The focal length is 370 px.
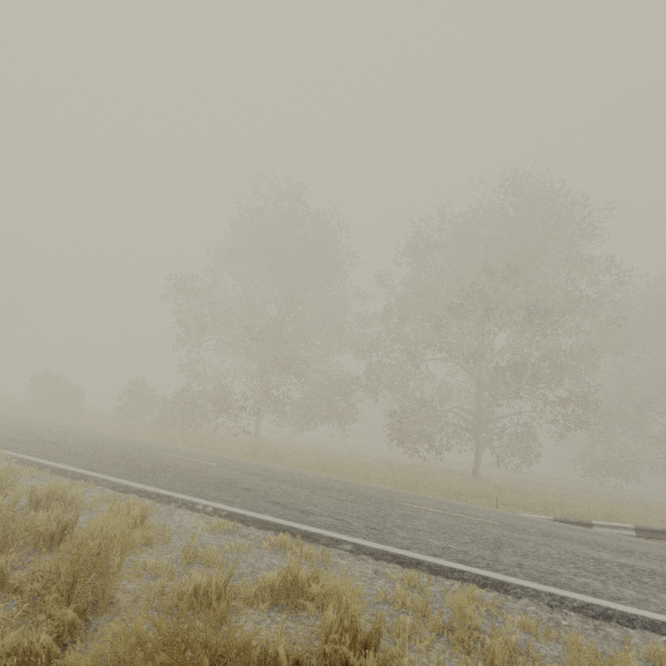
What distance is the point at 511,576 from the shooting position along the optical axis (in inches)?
196

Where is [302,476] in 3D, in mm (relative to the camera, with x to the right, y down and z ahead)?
(-913, 4339, 11257)

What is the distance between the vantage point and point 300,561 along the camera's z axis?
15.7 feet

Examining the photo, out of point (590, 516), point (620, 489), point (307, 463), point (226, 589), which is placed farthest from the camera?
point (620, 489)

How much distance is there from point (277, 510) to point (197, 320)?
65.2 feet

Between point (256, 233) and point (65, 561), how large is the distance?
82.7ft

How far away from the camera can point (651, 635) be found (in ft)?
13.4

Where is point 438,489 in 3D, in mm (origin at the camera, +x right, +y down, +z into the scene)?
(4246, 6338, 14986)

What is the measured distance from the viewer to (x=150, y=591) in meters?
3.38

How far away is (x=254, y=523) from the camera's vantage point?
5.91 m

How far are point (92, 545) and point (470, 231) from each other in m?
22.8

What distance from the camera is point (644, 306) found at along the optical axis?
2715cm

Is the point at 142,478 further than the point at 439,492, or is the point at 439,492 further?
the point at 439,492

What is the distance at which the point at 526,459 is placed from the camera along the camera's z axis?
24.6 meters

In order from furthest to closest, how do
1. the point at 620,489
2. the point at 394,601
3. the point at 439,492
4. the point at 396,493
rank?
the point at 620,489
the point at 439,492
the point at 396,493
the point at 394,601

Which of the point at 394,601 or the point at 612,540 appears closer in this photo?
the point at 394,601

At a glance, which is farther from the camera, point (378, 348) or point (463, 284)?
point (378, 348)

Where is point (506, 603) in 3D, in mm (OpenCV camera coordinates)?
(2057, 3208, 4415)

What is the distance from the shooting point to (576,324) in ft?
72.8

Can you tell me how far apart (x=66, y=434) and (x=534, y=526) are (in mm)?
14027

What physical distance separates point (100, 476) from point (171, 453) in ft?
15.1

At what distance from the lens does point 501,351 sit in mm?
23870
